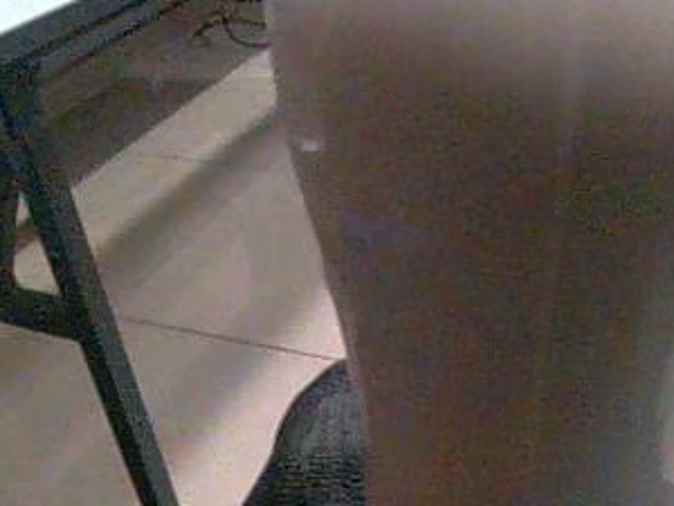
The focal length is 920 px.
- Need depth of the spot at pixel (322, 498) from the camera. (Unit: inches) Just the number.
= 2.6
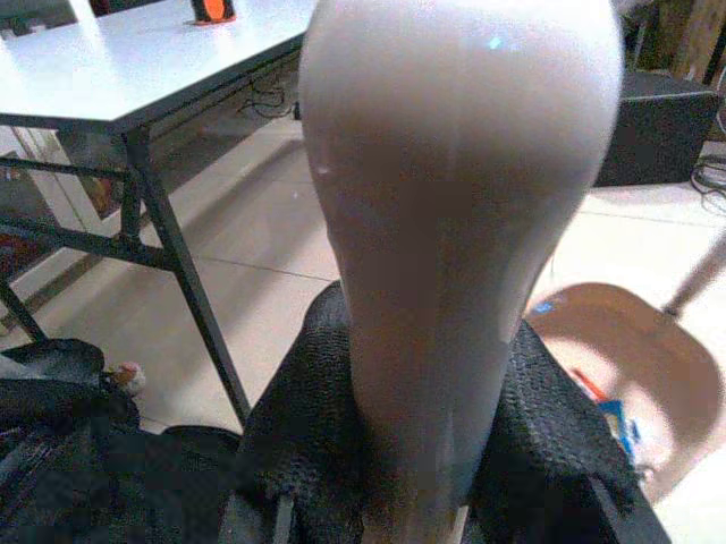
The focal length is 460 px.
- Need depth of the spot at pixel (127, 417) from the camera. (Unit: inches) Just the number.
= 35.2
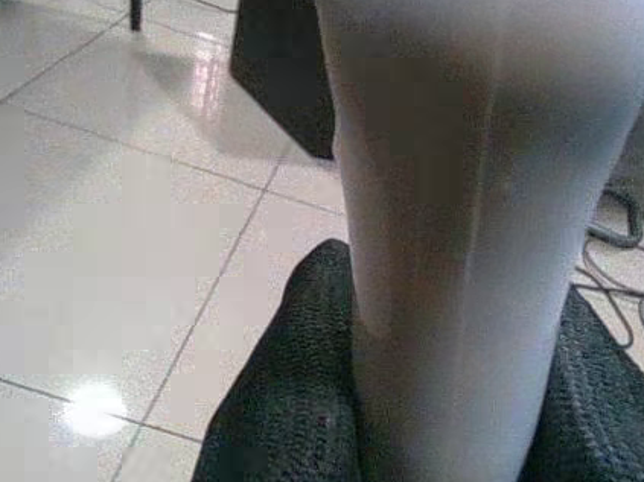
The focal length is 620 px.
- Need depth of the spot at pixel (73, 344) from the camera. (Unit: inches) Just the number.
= 32.6
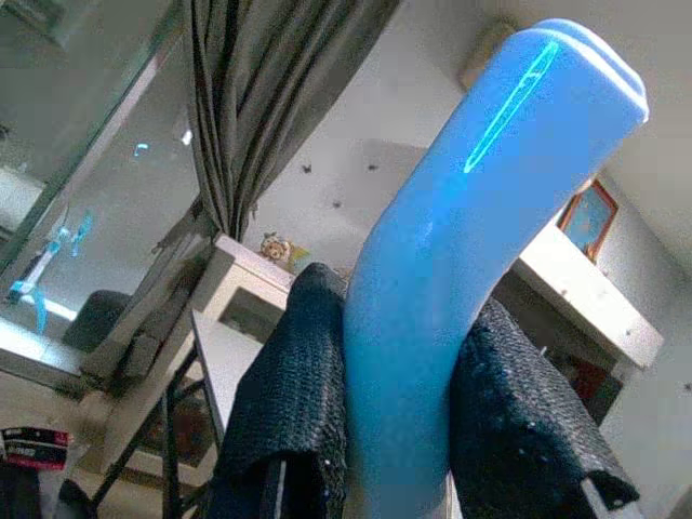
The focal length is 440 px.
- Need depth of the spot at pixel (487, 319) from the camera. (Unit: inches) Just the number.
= 2.8
